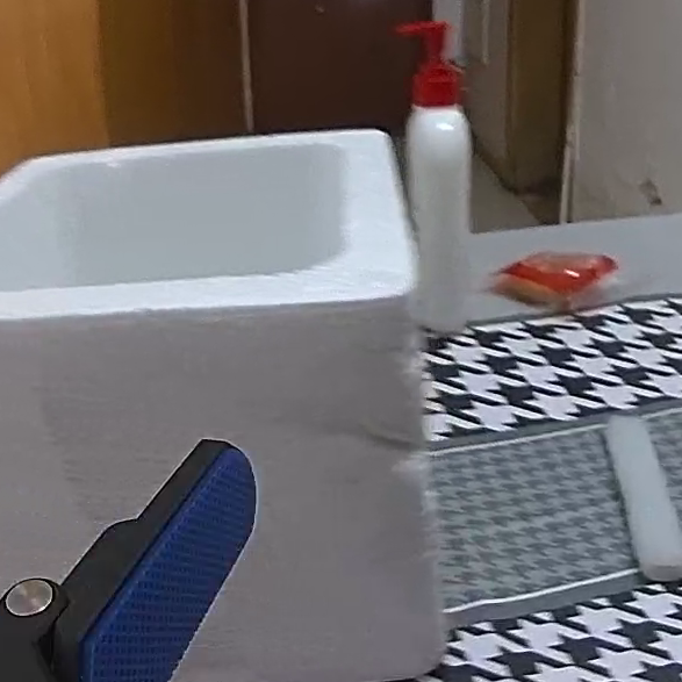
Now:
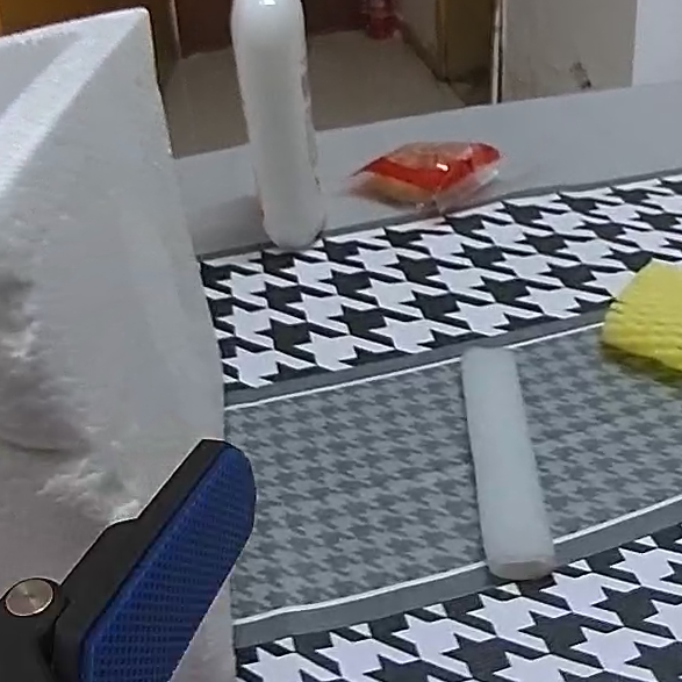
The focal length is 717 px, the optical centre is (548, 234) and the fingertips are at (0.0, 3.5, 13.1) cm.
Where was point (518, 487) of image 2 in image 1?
[659, 516]
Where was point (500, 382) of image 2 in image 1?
[636, 443]
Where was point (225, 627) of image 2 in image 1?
[438, 615]
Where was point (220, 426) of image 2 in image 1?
[413, 467]
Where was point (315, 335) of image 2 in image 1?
[477, 403]
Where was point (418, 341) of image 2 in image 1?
[566, 411]
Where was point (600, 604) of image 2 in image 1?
out of view
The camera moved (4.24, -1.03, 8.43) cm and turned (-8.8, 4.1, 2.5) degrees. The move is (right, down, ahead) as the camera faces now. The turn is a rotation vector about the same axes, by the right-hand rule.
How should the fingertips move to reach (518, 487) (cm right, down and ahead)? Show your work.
Same point in image 1: (659, 516)
Lens distortion: too large to triangulate
Depth by eye ≈ 23.2 cm
Right of the camera ≈ -1.0 cm
Down from the camera ≈ 8.5 cm
Offset = (right, down, depth) - fingertips = (-1.0, 8.5, 23.2) - (0.0, 3.5, 13.1) = (-1.0, 5.0, 10.1) cm
Would the fingertips close on that exact spot? no
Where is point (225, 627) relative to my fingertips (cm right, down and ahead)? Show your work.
Same point in image 1: (438, 615)
Lens distortion: too large to triangulate
Depth by eye ≈ 16.8 cm
Right of the camera ≈ -9.3 cm
Down from the camera ≈ 11.3 cm
Offset = (right, down, depth) - fingertips = (-9.3, 11.3, 16.8) - (0.0, 3.5, 13.1) = (-9.3, 7.8, 3.7) cm
Would the fingertips close on that exact spot? no
